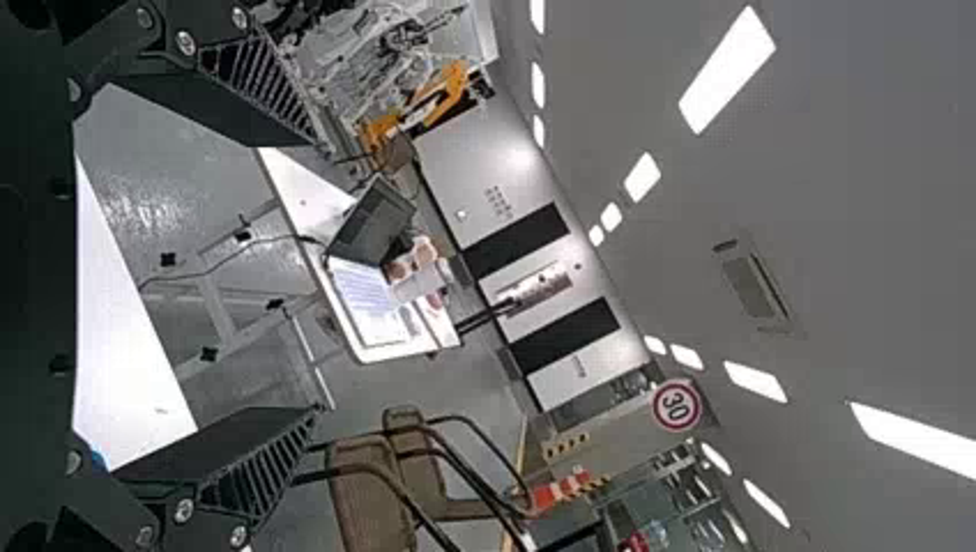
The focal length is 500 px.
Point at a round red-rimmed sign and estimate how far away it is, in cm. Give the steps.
Location: (675, 399)
Edge pixels: (676, 380), (676, 431)
Size in the image = 431 - 380 = 51 px
Real size ~ 47.2 cm
Depth = focal length * real size / size in the image = 500 * 47.2 / 51 = 462.7 cm
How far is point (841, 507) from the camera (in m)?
4.749
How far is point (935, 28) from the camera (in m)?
1.734
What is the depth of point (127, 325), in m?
0.459
